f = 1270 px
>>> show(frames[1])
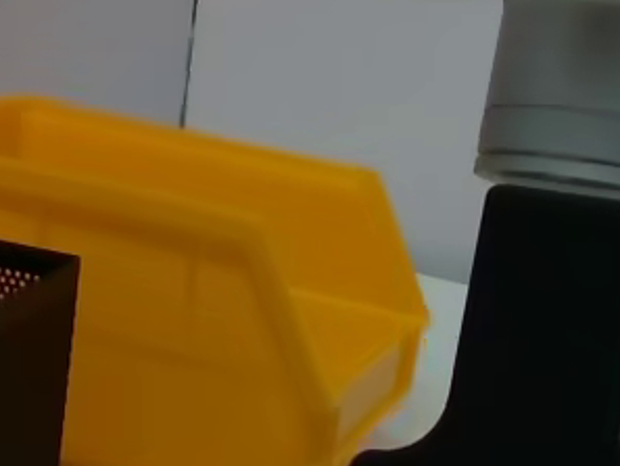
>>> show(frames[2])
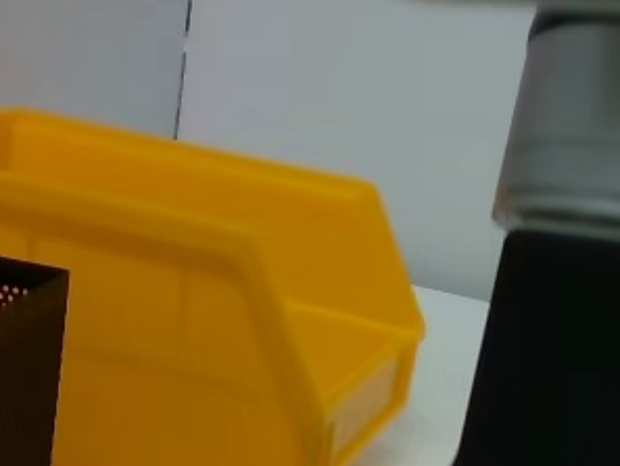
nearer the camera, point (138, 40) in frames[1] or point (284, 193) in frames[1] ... point (284, 193) in frames[1]
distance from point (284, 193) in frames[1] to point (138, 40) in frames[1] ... 35.3 cm
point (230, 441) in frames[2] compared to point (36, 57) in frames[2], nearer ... point (230, 441) in frames[2]
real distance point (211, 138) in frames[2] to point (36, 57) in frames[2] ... 21.5 cm
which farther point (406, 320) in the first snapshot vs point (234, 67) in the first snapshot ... point (234, 67) in the first snapshot
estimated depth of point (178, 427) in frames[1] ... 48.1 cm
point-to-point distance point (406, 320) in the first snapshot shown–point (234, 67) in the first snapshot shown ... 44.6 cm
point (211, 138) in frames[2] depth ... 97.4 cm
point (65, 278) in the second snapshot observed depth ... 39.1 cm
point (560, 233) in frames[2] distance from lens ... 24.9 cm
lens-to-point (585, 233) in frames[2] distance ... 24.7 cm
